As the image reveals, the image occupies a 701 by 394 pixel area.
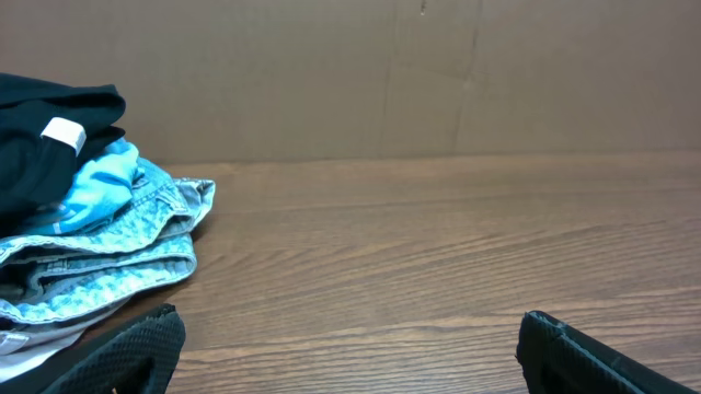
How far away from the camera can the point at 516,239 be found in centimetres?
44.6

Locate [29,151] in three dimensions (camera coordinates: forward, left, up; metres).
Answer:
(0.290, 0.266, 0.038)

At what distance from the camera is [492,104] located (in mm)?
651

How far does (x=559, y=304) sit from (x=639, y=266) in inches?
5.73

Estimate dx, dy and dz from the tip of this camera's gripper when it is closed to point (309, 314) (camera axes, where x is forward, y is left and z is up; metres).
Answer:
(0.226, 0.038, -0.072)

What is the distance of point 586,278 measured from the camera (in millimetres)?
384

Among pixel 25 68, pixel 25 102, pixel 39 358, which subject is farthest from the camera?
pixel 25 68

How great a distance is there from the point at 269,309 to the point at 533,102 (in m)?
0.609

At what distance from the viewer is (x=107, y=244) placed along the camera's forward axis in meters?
0.298

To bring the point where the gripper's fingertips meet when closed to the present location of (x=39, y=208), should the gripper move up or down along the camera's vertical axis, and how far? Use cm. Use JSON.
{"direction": "up", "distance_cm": 2.5}

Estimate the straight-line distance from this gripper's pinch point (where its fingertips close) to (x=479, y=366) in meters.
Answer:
0.237

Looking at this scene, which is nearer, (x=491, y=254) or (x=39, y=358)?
(x=39, y=358)

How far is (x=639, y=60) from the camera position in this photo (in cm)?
66.7

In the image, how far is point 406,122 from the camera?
63.3 centimetres

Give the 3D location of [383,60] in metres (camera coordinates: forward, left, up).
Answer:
(0.574, -0.052, 0.222)

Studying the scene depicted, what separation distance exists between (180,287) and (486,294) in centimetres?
30.3

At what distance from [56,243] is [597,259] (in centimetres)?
53.0

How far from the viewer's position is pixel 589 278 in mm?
384

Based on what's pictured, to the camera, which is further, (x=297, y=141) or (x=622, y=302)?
(x=297, y=141)

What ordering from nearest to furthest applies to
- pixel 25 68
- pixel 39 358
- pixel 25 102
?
pixel 39 358 < pixel 25 102 < pixel 25 68

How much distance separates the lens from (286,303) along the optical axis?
332mm

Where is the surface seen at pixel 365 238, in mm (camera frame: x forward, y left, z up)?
(432, -16, -49)

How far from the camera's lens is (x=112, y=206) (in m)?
0.321

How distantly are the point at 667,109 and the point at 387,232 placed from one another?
719 mm

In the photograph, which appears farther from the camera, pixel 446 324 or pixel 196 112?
pixel 196 112

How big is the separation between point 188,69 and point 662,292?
2.169ft

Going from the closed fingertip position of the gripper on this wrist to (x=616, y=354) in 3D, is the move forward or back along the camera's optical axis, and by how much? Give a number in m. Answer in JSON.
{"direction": "back", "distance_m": 0.027}
